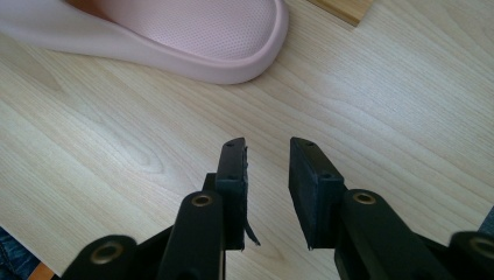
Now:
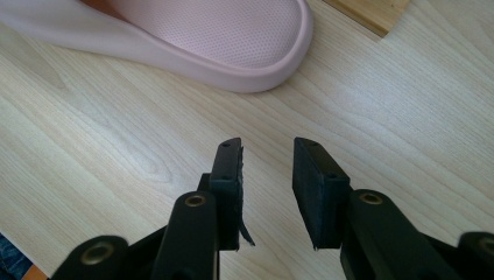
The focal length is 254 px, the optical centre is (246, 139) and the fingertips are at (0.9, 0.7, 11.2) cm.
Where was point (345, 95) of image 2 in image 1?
[323, 81]
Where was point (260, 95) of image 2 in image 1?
[242, 85]
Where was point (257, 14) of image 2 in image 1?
[234, 9]
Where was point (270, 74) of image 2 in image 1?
[250, 64]
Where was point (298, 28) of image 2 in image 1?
[274, 20]
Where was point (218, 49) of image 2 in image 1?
[200, 44]
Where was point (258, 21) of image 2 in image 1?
[235, 16]
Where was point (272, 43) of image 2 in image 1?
[249, 35]
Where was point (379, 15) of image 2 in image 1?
[350, 6]
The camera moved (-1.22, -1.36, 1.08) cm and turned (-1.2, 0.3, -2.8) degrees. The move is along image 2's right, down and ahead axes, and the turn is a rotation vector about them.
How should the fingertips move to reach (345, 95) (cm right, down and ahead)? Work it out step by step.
Same point in image 1: (323, 81)
Lens distortion: small
With the camera's turn undone = (323, 81) rotated by (1.2, -0.3, 2.8) degrees = (325, 79)
Disparity in x = 325 - 345 = -20 px
Pixels from centre = 325 - 246 = 79 px
Depth = (focal length * move right - pixels from centre * move ahead) / disparity = (254 * (-1.22) - 79 * 1.08) / (-20) = (-309.88 - 85.32) / (-20) = -395.2 / (-20) = 19.8 cm
Right of the camera = (x - centre x) * depth / focal length = (345 - 246) * 19.8 / 254 = 7.7 cm
Down from the camera = (y - centre y) * depth / focal length = (95 - 139) * 19.8 / 254 = -3.4 cm
Offset = (right, down, depth) - fingertips = (7.7, -3.4, 19.8) - (0.9, 0.7, 11.2) = (6.8, -4.1, 8.6) cm
If I closed now, would that point be between the fingertips? no
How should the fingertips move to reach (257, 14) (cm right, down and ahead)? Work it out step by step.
Same point in image 1: (234, 9)
Lens distortion: small
With the camera's turn undone = (234, 9) rotated by (1.2, -0.3, 2.8) degrees = (239, 2)
Disparity in x = 239 - 257 = -18 px
Pixels from centre = 239 - 246 = -7 px
Depth = (focal length * move right - pixels from centre * move ahead) / disparity = (254 * (-1.22) - (-7) * 1.08) / (-18) = (-309.88 - (-7.56)) / (-18) = -302.32 / (-18) = 16.8 cm
Right of the camera = (x - centre x) * depth / focal length = (257 - 246) * 16.8 / 254 = 0.7 cm
Down from the camera = (y - centre y) * depth / focal length = (14 - 139) * 16.8 / 254 = -8.3 cm
Offset = (right, down, depth) - fingertips = (0.7, -8.3, 16.8) - (0.9, 0.7, 11.2) = (-0.2, -9.0, 5.6) cm
If I closed now, would that point be between the fingertips? no
